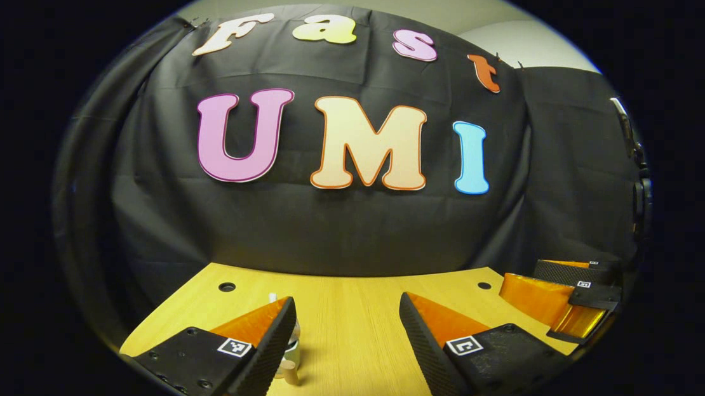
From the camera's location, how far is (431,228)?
24.19 inches

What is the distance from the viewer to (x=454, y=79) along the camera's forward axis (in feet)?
1.861

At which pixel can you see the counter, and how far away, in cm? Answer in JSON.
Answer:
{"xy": [355, 308], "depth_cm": 45.0}

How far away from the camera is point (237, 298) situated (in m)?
0.399

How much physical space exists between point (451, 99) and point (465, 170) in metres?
0.286

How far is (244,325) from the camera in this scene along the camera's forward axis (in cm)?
8.0

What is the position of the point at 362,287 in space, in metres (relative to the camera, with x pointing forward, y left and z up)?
(0.552, -0.030, -0.303)

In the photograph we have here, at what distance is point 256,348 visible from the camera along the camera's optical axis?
62 mm

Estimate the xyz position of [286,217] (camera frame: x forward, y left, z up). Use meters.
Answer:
(0.536, 0.181, -0.061)

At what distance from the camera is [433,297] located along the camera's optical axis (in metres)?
0.498

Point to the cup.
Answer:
(291, 351)

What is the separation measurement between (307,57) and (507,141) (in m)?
0.819

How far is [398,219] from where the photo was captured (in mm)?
590

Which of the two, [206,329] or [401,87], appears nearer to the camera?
[206,329]

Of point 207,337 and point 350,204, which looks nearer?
point 207,337

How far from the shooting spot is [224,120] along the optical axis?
0.451 metres

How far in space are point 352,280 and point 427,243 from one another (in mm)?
281

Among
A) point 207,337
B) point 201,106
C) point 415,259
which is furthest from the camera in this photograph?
point 415,259

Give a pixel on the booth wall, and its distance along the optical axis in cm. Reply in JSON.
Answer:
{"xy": [349, 225], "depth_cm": 57.0}

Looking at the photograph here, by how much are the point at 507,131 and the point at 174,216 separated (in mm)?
1276
